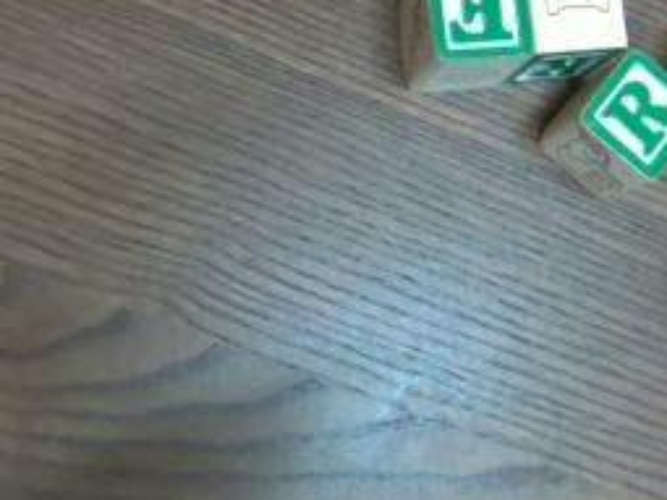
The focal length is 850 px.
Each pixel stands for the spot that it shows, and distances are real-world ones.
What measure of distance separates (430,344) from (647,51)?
0.412 feet

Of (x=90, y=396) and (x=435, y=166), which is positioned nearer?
(x=90, y=396)

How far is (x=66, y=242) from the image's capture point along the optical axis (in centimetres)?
25.4

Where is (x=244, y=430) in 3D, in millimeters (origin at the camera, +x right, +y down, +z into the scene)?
(-27, 55, 256)

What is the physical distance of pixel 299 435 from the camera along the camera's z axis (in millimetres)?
259

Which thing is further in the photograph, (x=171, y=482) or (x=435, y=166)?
(x=435, y=166)

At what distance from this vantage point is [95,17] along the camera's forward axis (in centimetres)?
26.5

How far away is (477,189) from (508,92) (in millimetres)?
34

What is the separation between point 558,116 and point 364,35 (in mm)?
66

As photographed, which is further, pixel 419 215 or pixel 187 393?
pixel 419 215

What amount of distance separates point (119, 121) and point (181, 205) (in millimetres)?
32

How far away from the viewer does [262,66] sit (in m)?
0.273

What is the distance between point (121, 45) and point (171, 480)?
13.4 centimetres

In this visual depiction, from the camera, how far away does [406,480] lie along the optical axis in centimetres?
26.3

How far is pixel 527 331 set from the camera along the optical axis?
0.908 ft

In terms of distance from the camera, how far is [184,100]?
267 millimetres

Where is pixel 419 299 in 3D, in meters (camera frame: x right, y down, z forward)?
(0.027, 0.016, 0.272)

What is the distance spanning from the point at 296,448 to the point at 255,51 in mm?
125

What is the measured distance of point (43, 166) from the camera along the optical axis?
25.6 cm

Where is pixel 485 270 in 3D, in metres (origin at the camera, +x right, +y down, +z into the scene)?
(0.049, 0.007, 0.277)

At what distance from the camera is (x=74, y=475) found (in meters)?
0.245
